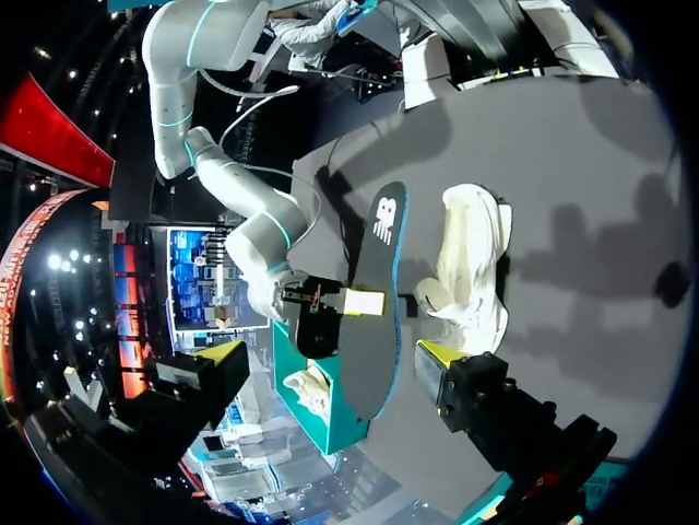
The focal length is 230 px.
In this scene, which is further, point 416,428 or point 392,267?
point 416,428

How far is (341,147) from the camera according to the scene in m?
0.66

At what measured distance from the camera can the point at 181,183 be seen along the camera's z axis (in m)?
1.82

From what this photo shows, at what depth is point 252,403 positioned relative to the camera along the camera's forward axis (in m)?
3.86

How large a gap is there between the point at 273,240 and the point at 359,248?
249 mm

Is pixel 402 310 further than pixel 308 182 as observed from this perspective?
No

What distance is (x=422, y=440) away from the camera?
0.39 meters

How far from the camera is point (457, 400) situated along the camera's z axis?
0.06 m

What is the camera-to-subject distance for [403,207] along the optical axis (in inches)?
8.86

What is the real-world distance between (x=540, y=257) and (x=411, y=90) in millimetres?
768

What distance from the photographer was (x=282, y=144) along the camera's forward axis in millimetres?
2243

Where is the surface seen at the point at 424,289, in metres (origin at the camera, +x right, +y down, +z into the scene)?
(0.100, 0.033, 0.266)

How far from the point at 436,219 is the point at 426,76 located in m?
0.65

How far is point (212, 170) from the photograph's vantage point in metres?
0.45

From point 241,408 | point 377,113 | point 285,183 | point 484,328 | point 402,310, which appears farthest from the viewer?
point 241,408

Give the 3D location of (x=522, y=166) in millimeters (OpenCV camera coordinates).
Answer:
(285, -150, 258)

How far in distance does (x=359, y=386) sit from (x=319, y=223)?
61.0 cm

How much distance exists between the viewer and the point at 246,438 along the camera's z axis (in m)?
3.49

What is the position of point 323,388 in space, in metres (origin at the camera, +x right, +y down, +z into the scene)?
(-0.055, 0.391, 0.636)

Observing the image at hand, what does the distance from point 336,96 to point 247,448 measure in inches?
242.73

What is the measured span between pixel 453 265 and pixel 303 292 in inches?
7.93

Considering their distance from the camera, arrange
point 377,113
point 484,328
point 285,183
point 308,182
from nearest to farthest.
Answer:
1. point 484,328
2. point 308,182
3. point 377,113
4. point 285,183
